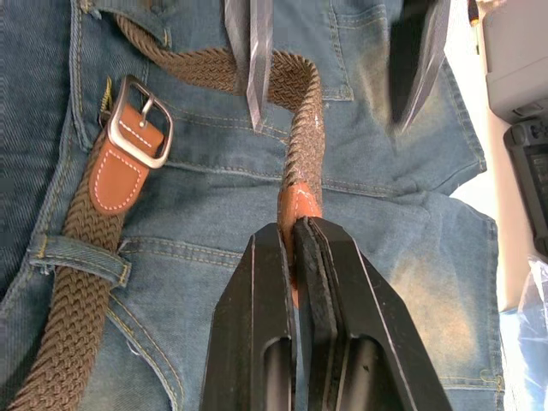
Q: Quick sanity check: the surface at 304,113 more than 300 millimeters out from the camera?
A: no
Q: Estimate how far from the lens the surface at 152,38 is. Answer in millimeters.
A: 195 millimeters
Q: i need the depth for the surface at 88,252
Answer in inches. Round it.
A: 6 inches
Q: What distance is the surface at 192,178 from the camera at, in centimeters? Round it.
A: 22 centimeters
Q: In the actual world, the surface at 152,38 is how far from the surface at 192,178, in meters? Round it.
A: 0.09 meters
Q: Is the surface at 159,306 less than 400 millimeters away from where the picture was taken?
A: yes
